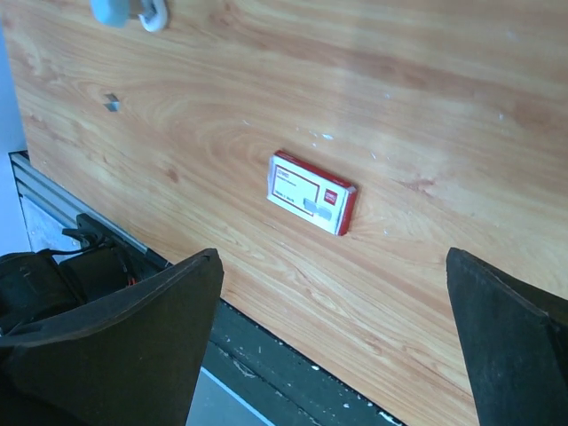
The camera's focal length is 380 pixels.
**Question:** How far across, left or right, is the red-and-white cardboard box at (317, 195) from the jaws in mm? Return JSON. Use signs: + is right.
**Answer:** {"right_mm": -6}

**Question:** How far does the TCP still need to travel forward to reach the level of the red-and-white cardboard box in mm? Return JSON.
**Answer:** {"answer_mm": 104}

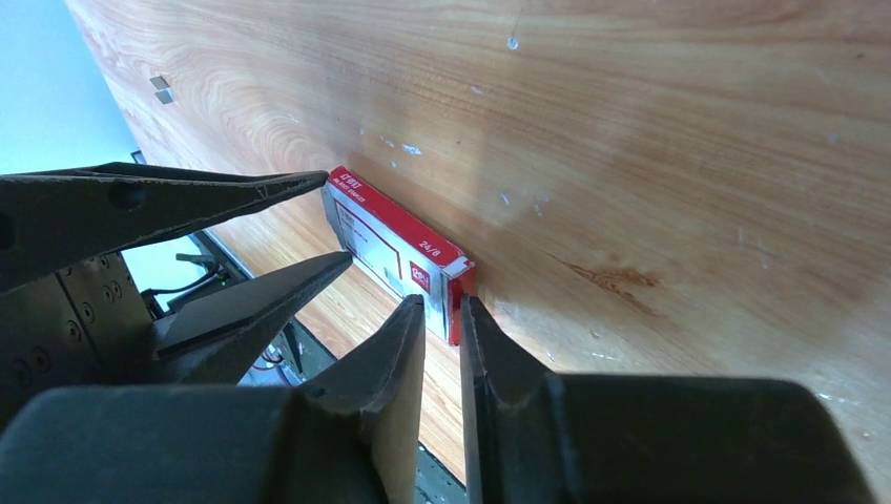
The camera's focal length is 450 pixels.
**Question:** How far across, left or right, is the red-and-white cardboard box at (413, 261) from the jaws in mm? Return JSON. Use signs: + is right.
**Answer:** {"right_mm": -3}

**Question:** How far does the TCP still need to travel forward to reach the level of the red-and-white cardboard box in mm? Return JSON.
**Answer:** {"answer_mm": 11}

